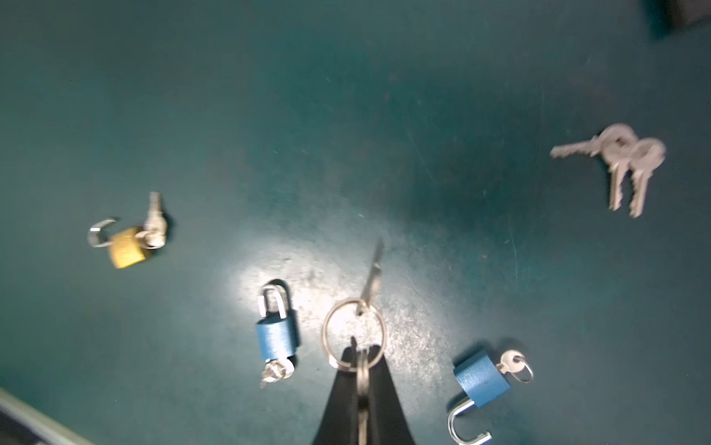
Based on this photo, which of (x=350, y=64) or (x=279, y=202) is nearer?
(x=350, y=64)

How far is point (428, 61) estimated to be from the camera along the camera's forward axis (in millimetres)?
161

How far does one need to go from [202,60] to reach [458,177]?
0.637 feet

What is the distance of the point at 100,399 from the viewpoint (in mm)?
249

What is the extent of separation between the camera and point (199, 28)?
0.188 meters

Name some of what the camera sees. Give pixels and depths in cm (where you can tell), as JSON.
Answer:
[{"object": "key ring", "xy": [355, 333]}, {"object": "open blue padlock", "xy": [481, 377], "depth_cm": 16.8}]

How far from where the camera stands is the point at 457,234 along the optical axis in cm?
17.0

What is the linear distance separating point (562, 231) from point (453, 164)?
74 mm

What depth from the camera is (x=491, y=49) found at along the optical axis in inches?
6.02

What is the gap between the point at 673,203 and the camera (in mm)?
144

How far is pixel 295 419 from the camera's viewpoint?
0.211 meters

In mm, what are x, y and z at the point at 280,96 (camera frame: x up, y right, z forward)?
(81, -51, 182)

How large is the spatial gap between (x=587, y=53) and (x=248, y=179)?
0.221 m

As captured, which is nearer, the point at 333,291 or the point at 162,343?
the point at 333,291

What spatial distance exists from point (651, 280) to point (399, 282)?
14.3 cm

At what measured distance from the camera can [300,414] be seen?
0.687ft

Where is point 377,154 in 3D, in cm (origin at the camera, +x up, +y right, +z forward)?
(4.2, 1.5, 17.4)
